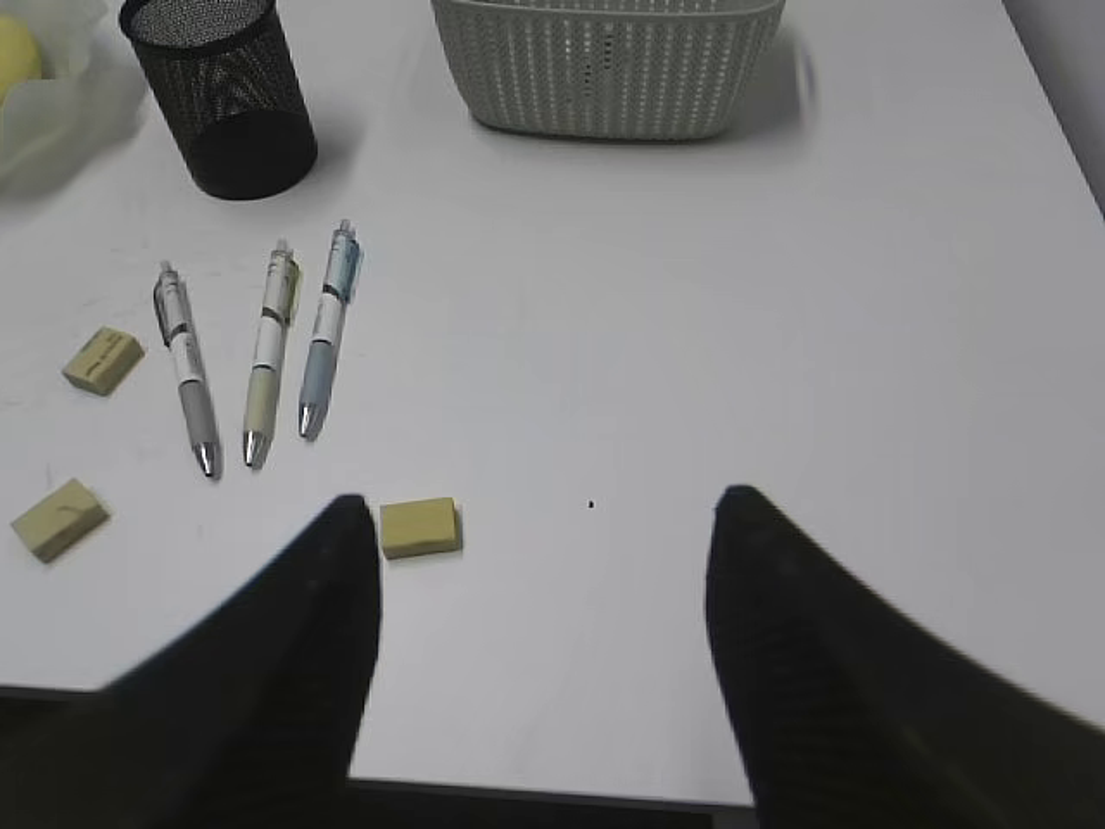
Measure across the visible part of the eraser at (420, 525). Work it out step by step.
Physical span ≈ 2.3 cm
Opposite edges: (417, 502), (424, 555)
Apparent span = sqrt((424 - 417)^2 + (555 - 502)^2) = 53 px
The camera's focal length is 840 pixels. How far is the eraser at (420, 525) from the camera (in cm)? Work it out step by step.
Distance from the camera = focal length * physical span / apparent span = 840 * 2.3 / 53 = 36.5 cm
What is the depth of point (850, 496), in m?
0.377
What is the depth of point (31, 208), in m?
0.504
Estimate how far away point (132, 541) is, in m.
0.373
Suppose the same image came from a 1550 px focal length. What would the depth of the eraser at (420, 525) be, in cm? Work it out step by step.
Distance from the camera = focal length * physical span / apparent span = 1550 * 2.3 / 53 = 67.3 cm
